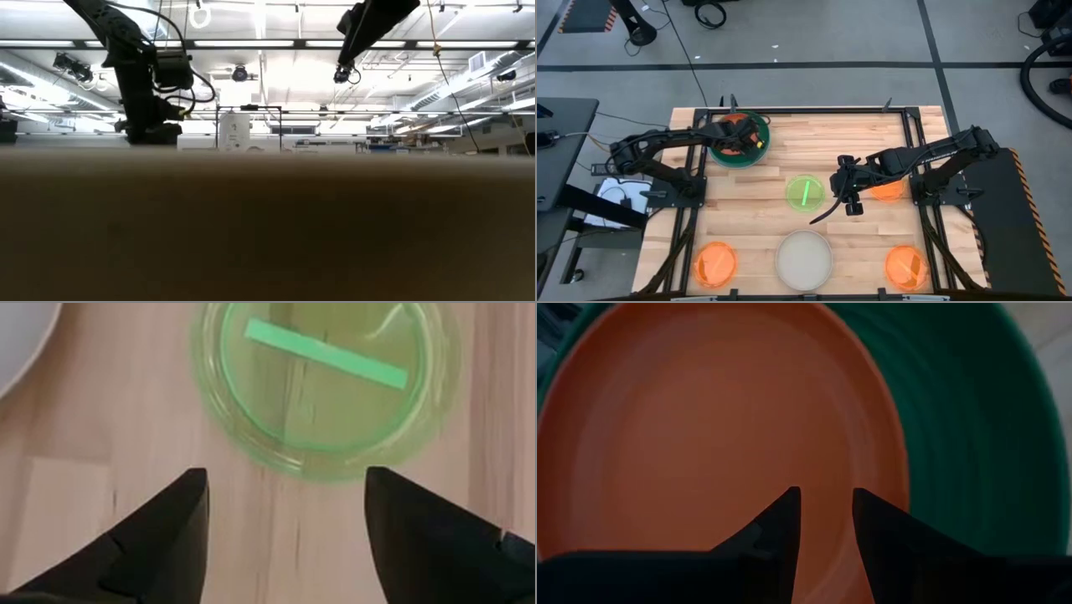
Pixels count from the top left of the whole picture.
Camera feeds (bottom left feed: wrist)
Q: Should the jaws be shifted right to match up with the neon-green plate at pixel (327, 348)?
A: yes
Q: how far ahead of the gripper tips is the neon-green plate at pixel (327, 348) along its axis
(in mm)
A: about 197 millimetres
